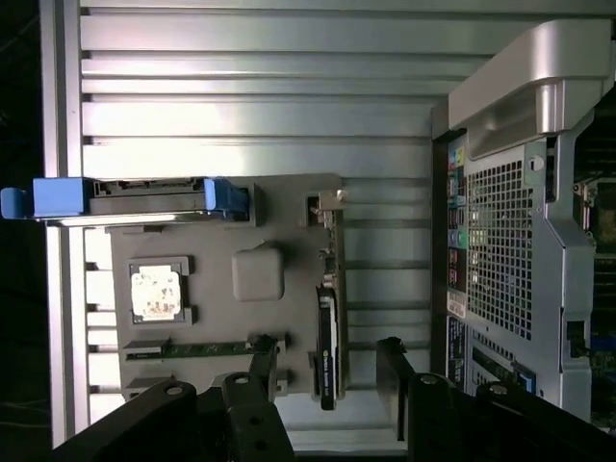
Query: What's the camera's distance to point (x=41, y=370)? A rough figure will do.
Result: 123 centimetres
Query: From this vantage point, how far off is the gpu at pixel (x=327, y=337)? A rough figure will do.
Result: 29 centimetres
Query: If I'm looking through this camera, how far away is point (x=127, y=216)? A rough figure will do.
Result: 21 centimetres
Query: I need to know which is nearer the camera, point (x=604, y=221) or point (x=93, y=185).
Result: point (x=93, y=185)
